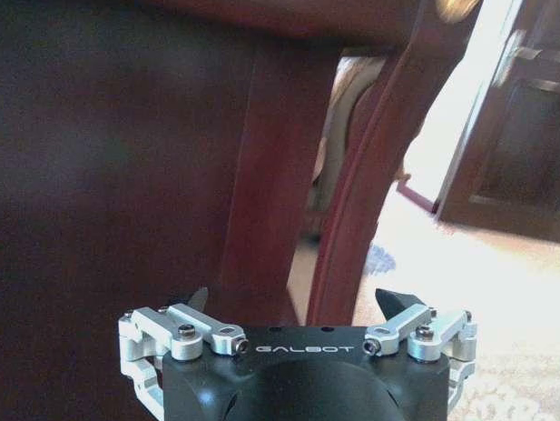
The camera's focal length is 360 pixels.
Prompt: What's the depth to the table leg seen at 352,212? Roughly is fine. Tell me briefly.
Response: Somewhere near 50 cm.

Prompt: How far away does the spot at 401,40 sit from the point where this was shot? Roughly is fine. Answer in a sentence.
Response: It's about 37 cm away.

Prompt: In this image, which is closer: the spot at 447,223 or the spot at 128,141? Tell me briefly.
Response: The spot at 128,141, it seems.

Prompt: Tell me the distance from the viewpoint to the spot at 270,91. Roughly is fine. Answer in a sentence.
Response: The spot at 270,91 sits about 76 cm away.

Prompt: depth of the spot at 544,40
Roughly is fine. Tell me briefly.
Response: About 170 cm.

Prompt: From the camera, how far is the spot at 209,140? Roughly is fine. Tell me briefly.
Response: 78 cm.

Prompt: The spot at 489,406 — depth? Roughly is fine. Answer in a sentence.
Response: That's 81 cm.

